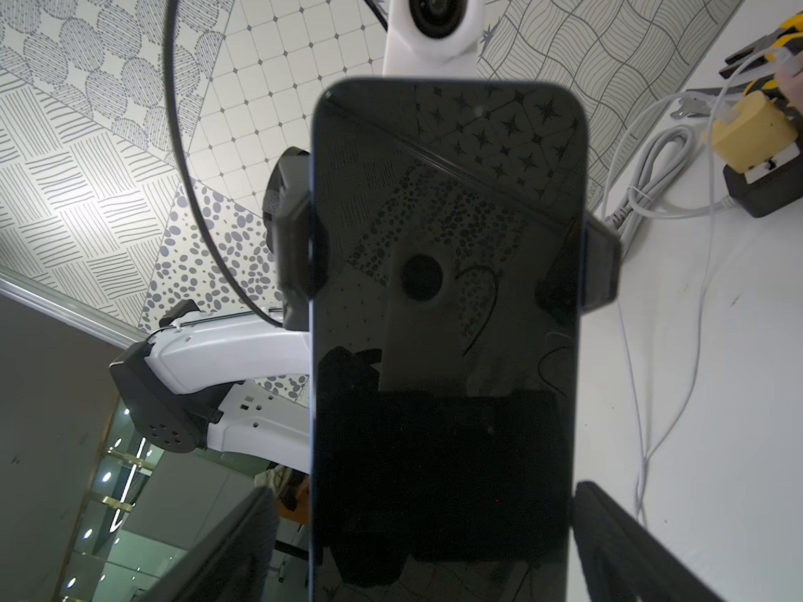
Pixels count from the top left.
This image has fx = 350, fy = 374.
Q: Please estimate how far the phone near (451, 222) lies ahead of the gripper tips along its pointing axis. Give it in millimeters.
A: For the fingertips to be even with the phone near (451, 222), the arm must advance 25 mm.
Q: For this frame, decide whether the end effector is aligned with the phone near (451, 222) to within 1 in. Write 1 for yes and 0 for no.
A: 0
